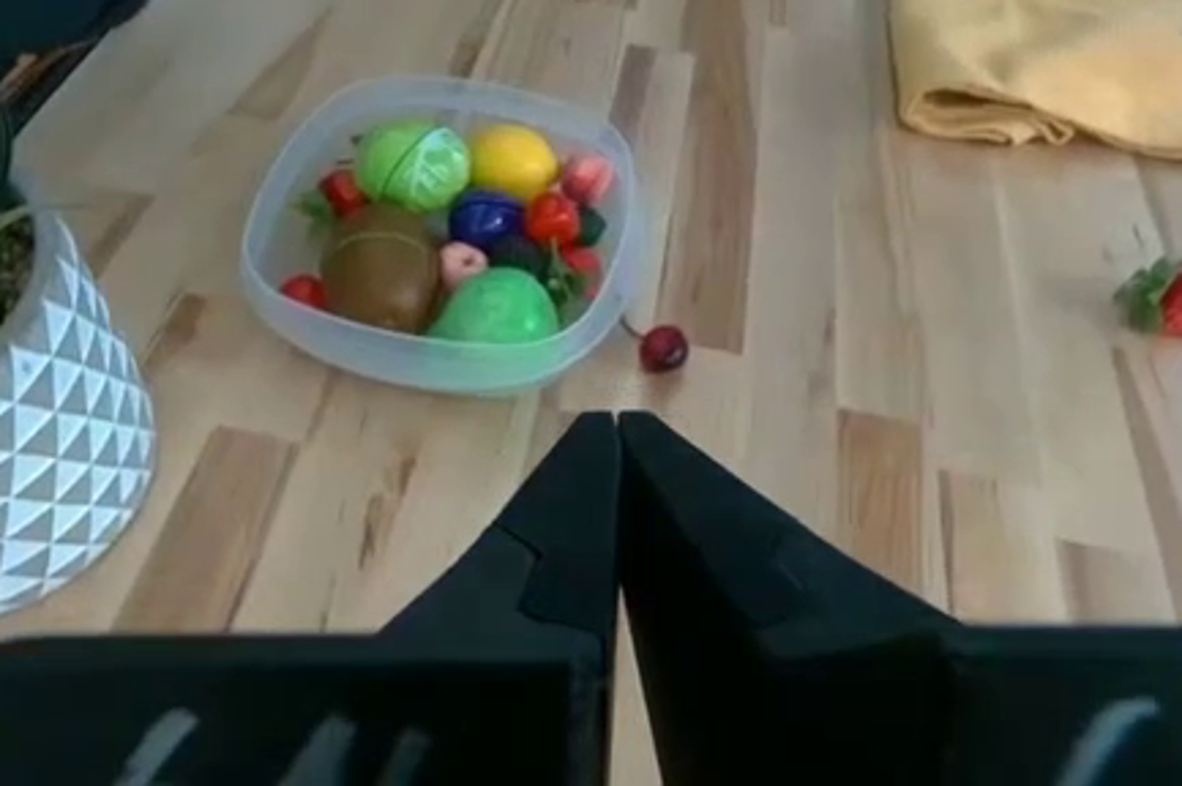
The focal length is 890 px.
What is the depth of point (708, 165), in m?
0.491
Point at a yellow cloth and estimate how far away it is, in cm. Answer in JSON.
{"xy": [1049, 50], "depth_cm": 51.8}
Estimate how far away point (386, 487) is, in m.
0.359
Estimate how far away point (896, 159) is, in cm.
50.3
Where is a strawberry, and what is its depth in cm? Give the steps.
Pixel: (1164, 298)
Opposite edges: (1160, 334), (1169, 261)
Apparent size = √((1169 − 1160)² + (334 − 261)²) = 74 px
Physical size ≈ 3.6 cm
Depth = focal length × physical size / apparent size = 890 × 3.6 / 74 = 43.3 cm
